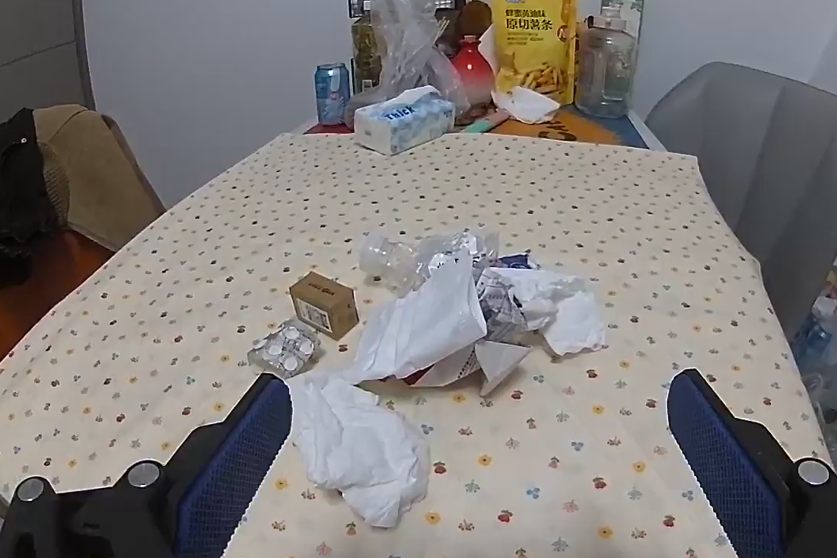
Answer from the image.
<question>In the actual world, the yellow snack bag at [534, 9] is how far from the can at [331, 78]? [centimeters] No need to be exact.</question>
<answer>43 cm</answer>
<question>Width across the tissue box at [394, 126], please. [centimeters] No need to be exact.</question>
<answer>8 cm</answer>
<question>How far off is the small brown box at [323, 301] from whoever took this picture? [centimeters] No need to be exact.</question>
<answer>32 cm</answer>
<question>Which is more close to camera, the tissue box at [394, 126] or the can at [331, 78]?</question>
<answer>the tissue box</answer>
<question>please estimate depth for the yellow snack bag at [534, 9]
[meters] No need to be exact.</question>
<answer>0.87 m</answer>
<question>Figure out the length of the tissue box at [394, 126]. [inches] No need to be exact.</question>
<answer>6 in</answer>
